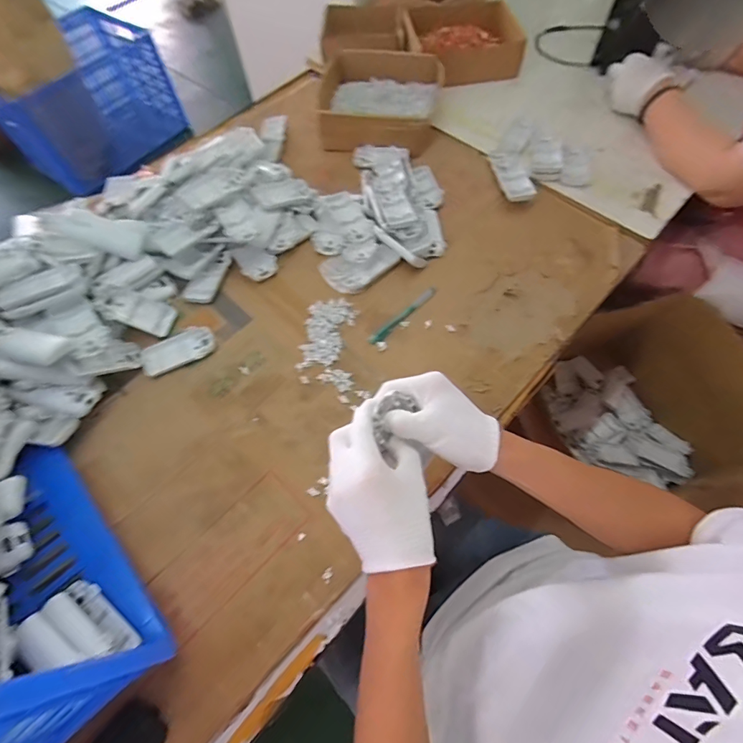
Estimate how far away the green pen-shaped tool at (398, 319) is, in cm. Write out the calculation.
Opposite edges: (372, 344), (433, 288)
True size across the view ≈ 12.1 cm
Size in the image = √((433 - 372)² + (344 - 288)²) = 83 px
Focal length ≈ 410 px
Distance from the camera = focal length · true size / size in the image = 410 · 12.1 / 83 = 59.8 cm
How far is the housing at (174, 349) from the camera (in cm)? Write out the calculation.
Opposite edges: (141, 364), (214, 335)
True size across the view ≈ 11.1 cm
Size in the image = √((214 - 141)² + (364 - 335)²) = 79 px
Distance from the camera = focal length · true size / size in the image = 410 · 11.1 / 79 = 57.6 cm
